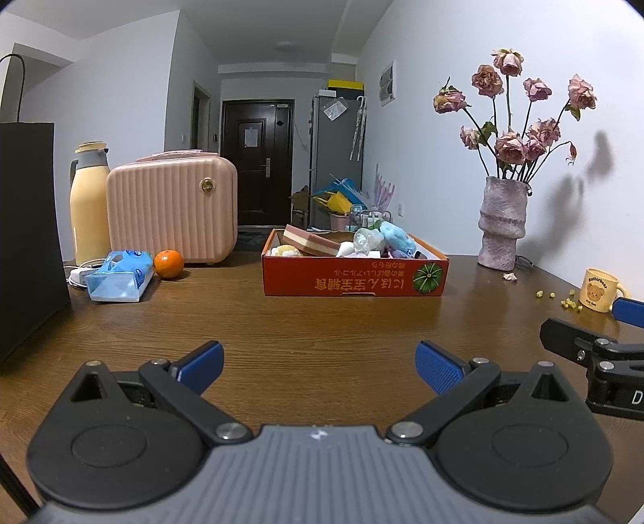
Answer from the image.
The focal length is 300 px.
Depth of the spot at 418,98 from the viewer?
5.3 feet

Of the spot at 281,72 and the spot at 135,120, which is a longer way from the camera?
the spot at 281,72

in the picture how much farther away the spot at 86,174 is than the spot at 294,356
0.7 feet

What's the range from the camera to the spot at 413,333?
1.3 feet

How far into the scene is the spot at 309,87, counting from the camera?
14.0 feet

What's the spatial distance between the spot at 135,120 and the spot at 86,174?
7.9 feet

